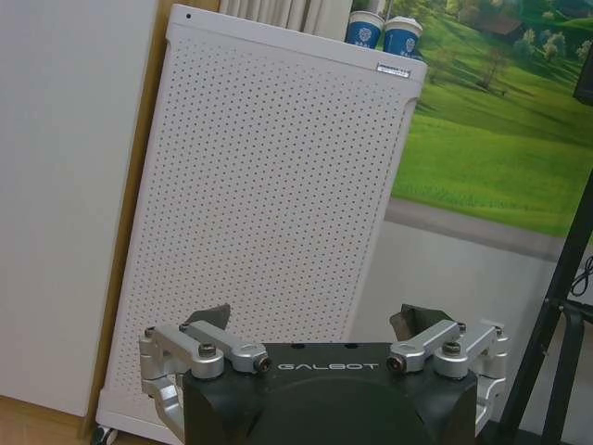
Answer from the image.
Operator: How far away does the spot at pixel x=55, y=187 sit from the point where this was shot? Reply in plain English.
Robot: Seen from the camera, the spot at pixel x=55, y=187 lies at a depth of 817 millimeters.
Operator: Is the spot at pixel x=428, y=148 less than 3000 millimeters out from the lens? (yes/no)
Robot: yes
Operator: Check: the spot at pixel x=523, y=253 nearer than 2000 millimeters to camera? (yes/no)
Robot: yes
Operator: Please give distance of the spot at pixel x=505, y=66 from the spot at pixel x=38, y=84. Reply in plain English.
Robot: The segment joining the spot at pixel x=505, y=66 and the spot at pixel x=38, y=84 has a length of 1310 millimeters.
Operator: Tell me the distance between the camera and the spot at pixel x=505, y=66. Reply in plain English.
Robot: The depth of the spot at pixel x=505, y=66 is 1170 millimeters.
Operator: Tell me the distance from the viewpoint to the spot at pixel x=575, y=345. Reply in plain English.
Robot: Relative to the camera, the spot at pixel x=575, y=345 sits at a depth of 1021 millimeters.
